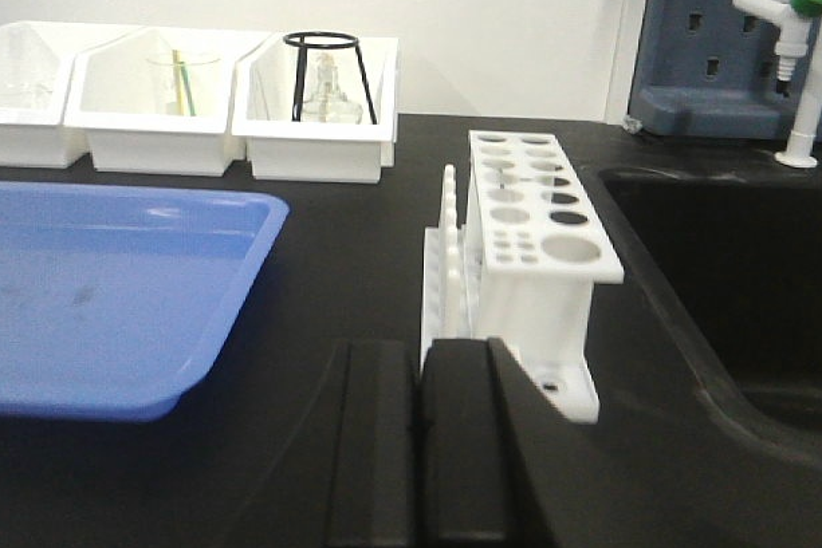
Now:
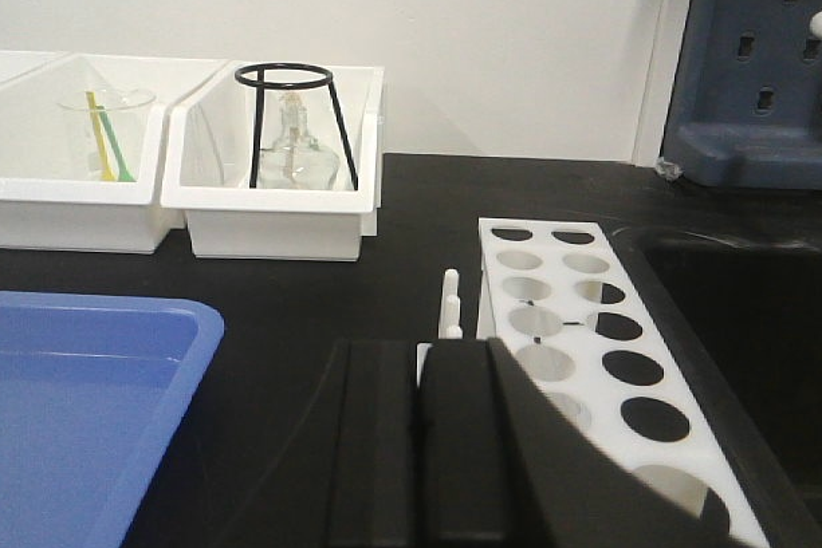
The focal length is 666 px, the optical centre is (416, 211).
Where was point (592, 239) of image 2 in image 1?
[548, 144]
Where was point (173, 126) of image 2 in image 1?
[240, 75]
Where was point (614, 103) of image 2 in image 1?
[589, 71]
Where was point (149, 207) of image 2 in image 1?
[222, 135]
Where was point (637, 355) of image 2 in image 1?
[564, 195]
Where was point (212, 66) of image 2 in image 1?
[262, 36]
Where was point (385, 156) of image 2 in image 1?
[400, 115]
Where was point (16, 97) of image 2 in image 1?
[113, 56]
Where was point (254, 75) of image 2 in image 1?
[297, 39]
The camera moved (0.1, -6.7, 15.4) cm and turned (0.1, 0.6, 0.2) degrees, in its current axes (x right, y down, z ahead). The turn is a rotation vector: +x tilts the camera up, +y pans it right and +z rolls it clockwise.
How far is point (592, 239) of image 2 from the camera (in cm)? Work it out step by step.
In image 1: (548, 144)
Lens distortion: small
With the camera's turn undone = (548, 144) rotated by (-0.1, -0.6, -0.2) degrees = (541, 145)
Parallax in y = 145 − 239 = -94 px
Pixels from centre = 145 − 211 = -66 px
Depth = (focal length × move down − pixels from centre × move ahead) / parallax = (666 × (-6.7) − (-66) × 15.4) / (-94) = (-4462.2 − (-1016.4)) / (-94) = -3445.8 / (-94) = 36.7 cm
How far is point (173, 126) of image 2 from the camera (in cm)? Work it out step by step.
In image 1: (240, 75)
Lens distortion: small
With the camera's turn undone = (240, 75) rotated by (-0.1, -0.6, -0.2) degrees = (232, 76)
Parallax in x = 232 − 173 = 59 px
Pixels from centre = 232 − 416 = -184 px
Depth = (focal length × move right − pixels from centre × move ahead) / parallax = (666 × 0.1 − (-184) × 15.4) / 59 = (66.6 − (-2833.6)) / 59 = 2900.2 / 59 = 49.2 cm
